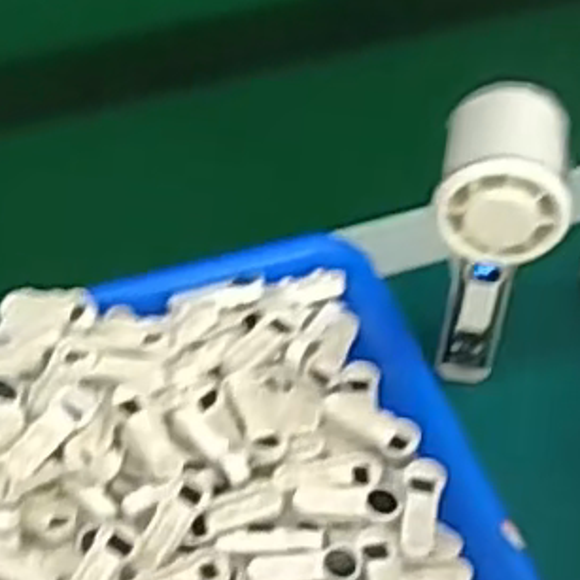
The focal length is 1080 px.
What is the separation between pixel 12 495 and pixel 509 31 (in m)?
0.703

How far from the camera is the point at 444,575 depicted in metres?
0.482

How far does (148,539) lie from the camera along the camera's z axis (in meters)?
0.476

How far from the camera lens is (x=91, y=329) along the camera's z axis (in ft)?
1.752

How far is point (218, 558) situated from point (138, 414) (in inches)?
3.13

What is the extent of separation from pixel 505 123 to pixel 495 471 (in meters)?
0.182

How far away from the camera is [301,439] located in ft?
1.661

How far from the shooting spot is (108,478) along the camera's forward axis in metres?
0.497

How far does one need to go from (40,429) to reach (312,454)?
5.08 inches

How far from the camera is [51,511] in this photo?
0.492 meters

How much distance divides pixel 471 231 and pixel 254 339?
0.439 ft

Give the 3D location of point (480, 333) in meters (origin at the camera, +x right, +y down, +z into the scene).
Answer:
(0.094, 0.022, 0.531)

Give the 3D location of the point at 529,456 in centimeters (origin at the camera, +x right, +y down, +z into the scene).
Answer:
(12.5, 8.7, 55.7)

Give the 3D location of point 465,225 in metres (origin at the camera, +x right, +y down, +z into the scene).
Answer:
(0.076, -0.027, 0.474)

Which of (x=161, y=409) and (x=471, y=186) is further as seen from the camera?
(x=161, y=409)

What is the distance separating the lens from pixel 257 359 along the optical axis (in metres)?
0.543

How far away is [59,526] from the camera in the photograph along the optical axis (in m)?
0.489

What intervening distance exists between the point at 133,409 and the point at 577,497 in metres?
0.224

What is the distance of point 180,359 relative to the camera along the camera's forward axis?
53.1 cm
